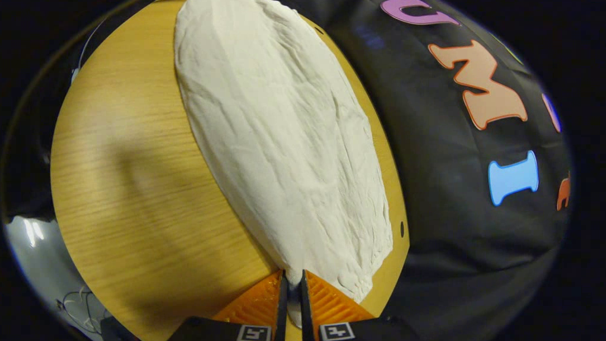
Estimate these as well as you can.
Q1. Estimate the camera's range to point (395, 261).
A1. The range from the camera to point (395, 261) is 43.4 cm.

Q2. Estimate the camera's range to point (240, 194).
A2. The range from the camera to point (240, 194) is 12.7 cm.

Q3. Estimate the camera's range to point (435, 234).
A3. The range from the camera to point (435, 234) is 58.1 cm.

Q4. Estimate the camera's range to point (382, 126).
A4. The range from the camera to point (382, 126) is 64.4 cm.

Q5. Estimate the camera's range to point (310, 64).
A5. The range from the camera to point (310, 64) is 24.5 cm.

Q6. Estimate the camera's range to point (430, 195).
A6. The range from the camera to point (430, 195) is 58.7 cm.

